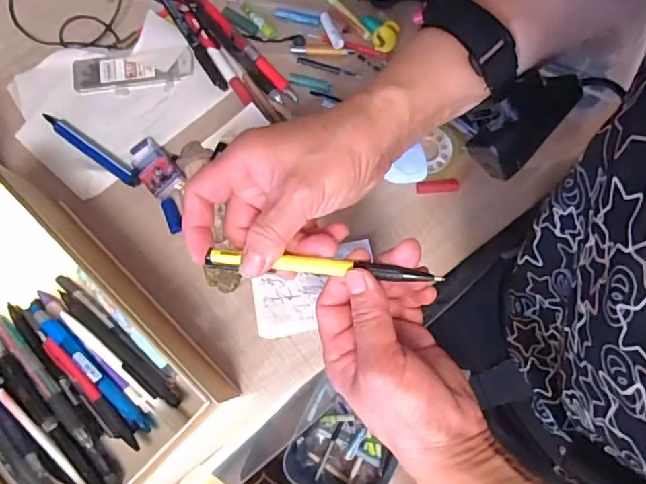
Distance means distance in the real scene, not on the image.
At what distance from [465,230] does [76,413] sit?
1.194 feet

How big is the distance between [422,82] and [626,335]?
16.5cm

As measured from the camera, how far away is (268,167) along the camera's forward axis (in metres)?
0.280

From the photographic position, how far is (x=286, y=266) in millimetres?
295

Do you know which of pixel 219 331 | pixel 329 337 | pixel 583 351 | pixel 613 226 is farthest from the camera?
pixel 219 331

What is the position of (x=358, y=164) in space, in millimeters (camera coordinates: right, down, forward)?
(19, -42, 279)

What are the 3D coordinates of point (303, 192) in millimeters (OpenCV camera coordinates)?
(-10, -26, 269)

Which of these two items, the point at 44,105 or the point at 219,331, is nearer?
the point at 219,331

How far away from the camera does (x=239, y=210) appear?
1.005 feet

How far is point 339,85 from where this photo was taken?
1.628ft

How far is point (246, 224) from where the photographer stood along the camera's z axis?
0.307m

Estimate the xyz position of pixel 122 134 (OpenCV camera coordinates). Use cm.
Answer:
(-18.9, -10.2, 48.9)

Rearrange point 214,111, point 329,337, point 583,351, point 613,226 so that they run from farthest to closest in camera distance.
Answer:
point 214,111
point 329,337
point 583,351
point 613,226

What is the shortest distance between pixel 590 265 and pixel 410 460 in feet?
0.442

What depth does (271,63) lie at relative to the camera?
497mm

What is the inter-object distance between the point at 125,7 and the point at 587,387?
52.5 cm

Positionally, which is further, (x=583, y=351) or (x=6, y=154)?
(x=6, y=154)

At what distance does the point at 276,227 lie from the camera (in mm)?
280

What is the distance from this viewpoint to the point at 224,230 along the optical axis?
0.307 meters

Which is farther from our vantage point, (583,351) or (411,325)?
(411,325)

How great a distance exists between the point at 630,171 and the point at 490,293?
312mm

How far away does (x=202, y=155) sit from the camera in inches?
18.55

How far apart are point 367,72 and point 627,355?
1.245 ft
